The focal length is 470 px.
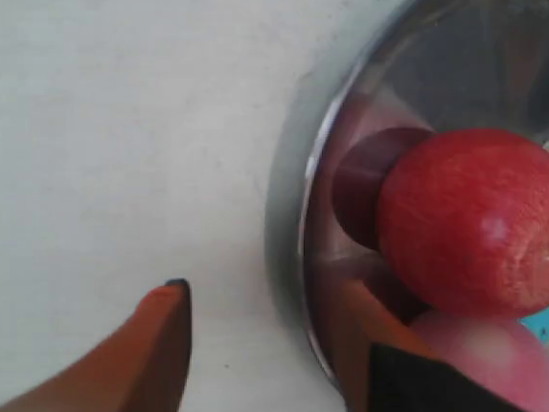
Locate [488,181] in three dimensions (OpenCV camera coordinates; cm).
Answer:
(7.9, -0.9, 17.9)

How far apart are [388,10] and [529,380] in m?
0.157

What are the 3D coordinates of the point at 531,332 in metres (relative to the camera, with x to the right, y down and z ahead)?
(0.106, 0.052, 0.203)

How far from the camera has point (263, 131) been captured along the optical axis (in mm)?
193

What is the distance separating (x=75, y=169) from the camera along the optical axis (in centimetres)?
16.8

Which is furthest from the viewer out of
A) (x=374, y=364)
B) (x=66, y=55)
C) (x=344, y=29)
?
(x=344, y=29)

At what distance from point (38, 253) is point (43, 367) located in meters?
0.046

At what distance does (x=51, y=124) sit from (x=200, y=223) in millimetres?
67

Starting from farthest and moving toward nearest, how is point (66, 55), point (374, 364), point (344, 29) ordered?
point (344, 29) > point (66, 55) > point (374, 364)

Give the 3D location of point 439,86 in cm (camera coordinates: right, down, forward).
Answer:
(7.5, -5.4, 21.6)

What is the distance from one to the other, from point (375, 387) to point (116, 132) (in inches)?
5.01

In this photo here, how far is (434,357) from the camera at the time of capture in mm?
85

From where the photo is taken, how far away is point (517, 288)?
174 millimetres

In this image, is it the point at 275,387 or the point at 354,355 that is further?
the point at 275,387

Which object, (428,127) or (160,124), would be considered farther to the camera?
(428,127)

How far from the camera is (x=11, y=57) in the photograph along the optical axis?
15.1 cm

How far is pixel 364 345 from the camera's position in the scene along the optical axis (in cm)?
9.4

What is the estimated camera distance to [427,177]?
0.631ft

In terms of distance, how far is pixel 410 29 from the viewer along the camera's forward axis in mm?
197

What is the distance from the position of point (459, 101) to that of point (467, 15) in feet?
0.123

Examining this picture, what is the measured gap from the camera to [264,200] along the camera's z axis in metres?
0.201

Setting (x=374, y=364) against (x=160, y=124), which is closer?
(x=374, y=364)
